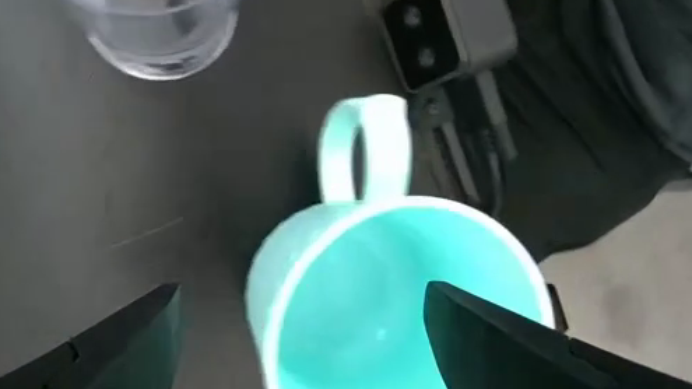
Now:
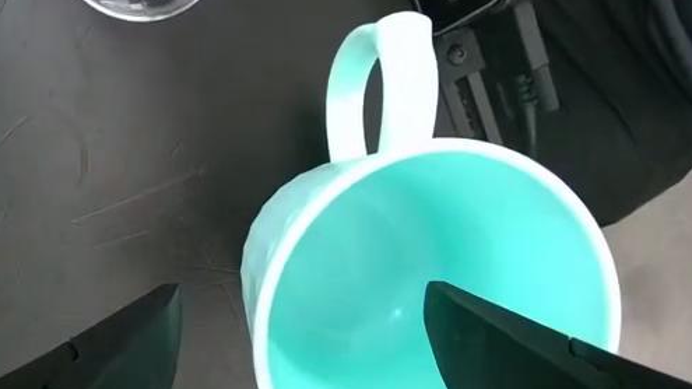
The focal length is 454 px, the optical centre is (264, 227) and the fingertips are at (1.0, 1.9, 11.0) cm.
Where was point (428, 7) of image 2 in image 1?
[406, 69]
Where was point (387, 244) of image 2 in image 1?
[375, 274]
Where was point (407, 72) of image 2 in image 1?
[385, 143]
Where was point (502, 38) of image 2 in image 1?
[467, 98]
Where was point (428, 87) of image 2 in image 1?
[400, 156]
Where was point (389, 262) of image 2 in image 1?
[374, 286]
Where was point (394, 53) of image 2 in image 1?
[375, 127]
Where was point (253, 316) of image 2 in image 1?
[262, 336]
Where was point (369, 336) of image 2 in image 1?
[363, 353]
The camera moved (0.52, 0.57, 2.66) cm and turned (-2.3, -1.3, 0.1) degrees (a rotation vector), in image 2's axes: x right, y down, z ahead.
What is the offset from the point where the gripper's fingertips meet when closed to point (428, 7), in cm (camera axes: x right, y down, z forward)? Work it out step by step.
Same point in image 1: (406, 69)
Lens distortion: small
Without the rotation = (406, 69) rotated by (2.3, 1.3, -0.1) degrees = (419, 47)
Disparity in y = 47 - 7 = 40 px
Pixels from centre = 47 - 227 = -180 px
Depth = (focal length · move down - pixels from centre · move ahead) / disparity = (454 · 0.57 - (-180) · 2.66) / 40 = (258.78 - (-478.8)) / 40 = 737.58 / 40 = 18.4 cm
Right of the camera = (x - centre x) · depth / focal length = (428 - 264) · 18.4 / 454 = 6.6 cm
Down from the camera = (y - centre y) · depth / focal length = (7 - 227) · 18.4 / 454 = -8.9 cm
From the fingertips = (right, down, depth) - fingertips = (6.6, -8.9, 18.4) - (1.0, 1.9, 11.0) = (5.6, -10.8, 7.4) cm
Is that point where the fingertips would close? no
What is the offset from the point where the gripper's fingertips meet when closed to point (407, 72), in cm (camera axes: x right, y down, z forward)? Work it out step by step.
Same point in image 1: (385, 143)
Lens distortion: small
Without the rotation = (385, 143) rotated by (2.3, 1.3, -0.1) degrees = (397, 123)
Disparity in y = 123 - 72 = 51 px
Pixels from centre = 123 - 227 = -104 px
Depth = (focal length · move down - pixels from centre · move ahead) / disparity = (454 · 0.57 - (-104) · 2.66) / 51 = (258.78 - (-276.64)) / 51 = 535.42 / 51 = 10.5 cm
Right of the camera = (x - centre x) · depth / focal length = (407 - 264) · 10.5 / 454 = 3.3 cm
Down from the camera = (y - centre y) · depth / focal length = (72 - 227) · 10.5 / 454 = -3.6 cm
From the fingertips = (right, down, depth) - fingertips = (3.3, -3.6, 10.5) - (1.0, 1.9, 11.0) = (2.3, -5.5, -0.5) cm
Is that point where the fingertips would close? no
